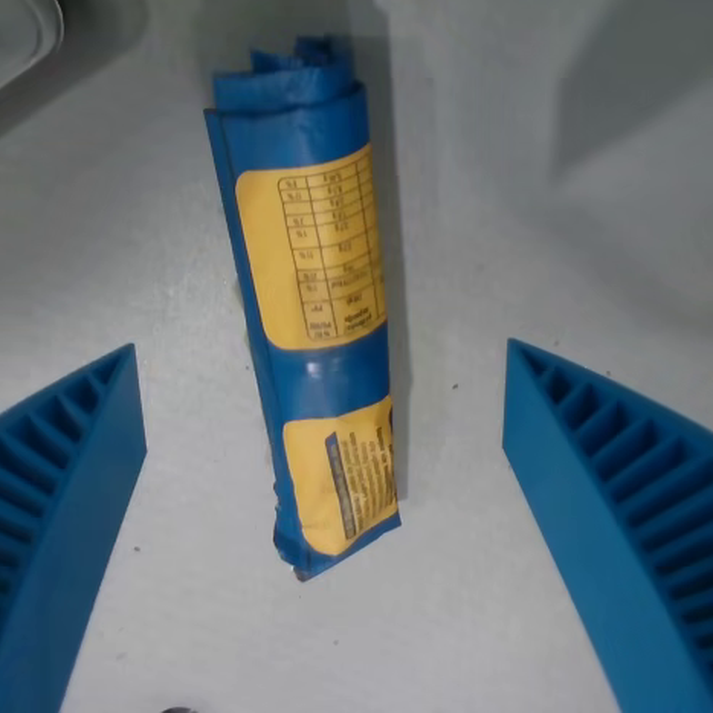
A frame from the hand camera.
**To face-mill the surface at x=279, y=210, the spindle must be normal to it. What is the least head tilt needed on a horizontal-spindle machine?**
74°

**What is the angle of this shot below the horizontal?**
62°

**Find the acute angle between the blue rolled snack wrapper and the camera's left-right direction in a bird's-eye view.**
85°

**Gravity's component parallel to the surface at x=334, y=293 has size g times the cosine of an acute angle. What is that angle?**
83°

